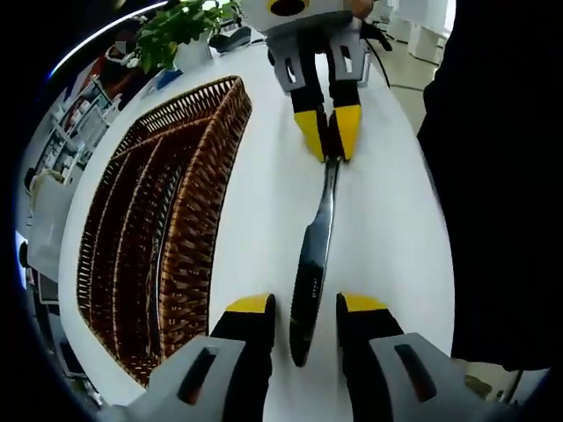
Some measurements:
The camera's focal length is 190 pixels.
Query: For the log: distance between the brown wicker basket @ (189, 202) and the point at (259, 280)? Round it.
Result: 8 cm
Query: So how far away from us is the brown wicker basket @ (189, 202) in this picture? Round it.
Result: 12 cm
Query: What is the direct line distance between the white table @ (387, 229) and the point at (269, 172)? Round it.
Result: 11 cm
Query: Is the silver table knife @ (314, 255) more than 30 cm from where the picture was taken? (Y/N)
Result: N
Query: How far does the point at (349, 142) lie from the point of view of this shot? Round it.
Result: 14 cm
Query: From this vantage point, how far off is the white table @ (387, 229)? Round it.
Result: 13 cm
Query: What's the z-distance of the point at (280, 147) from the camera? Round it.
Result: 18 cm
